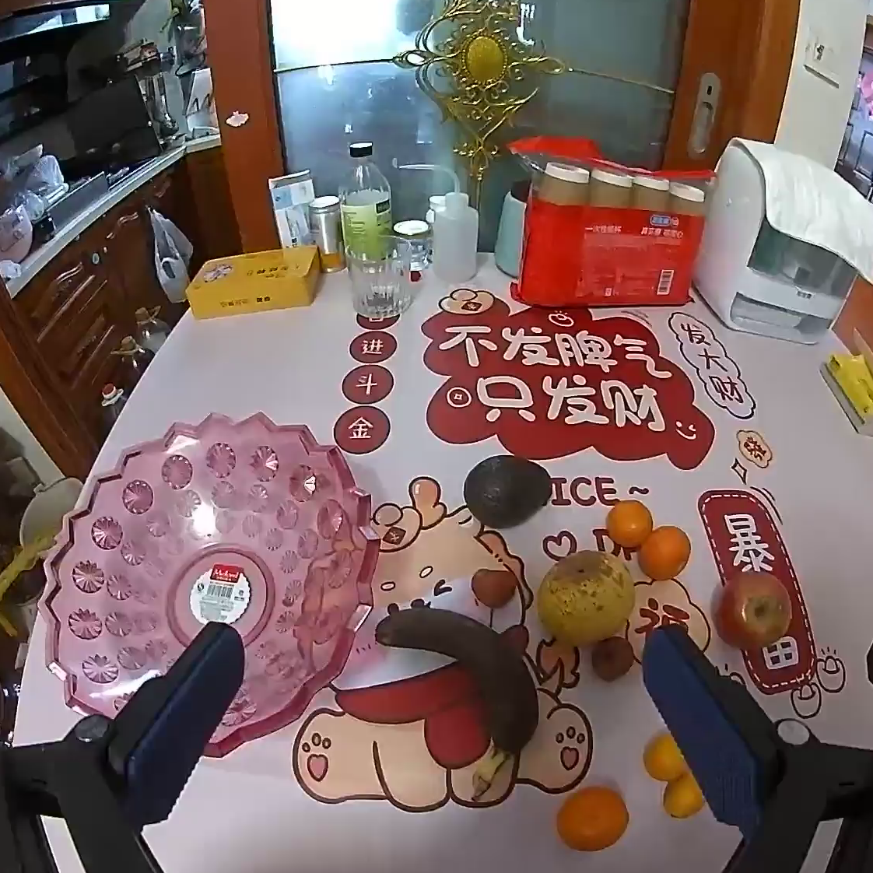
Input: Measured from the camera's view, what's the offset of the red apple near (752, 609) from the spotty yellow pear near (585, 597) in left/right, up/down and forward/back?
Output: 5.6in right, then 0.8in down, then 0.1in back
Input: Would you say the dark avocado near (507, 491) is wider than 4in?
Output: No
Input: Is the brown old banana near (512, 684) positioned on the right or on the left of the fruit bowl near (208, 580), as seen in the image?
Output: Right
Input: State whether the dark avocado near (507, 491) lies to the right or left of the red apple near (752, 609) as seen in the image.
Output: Left
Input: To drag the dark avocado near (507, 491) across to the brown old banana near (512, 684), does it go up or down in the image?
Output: Down
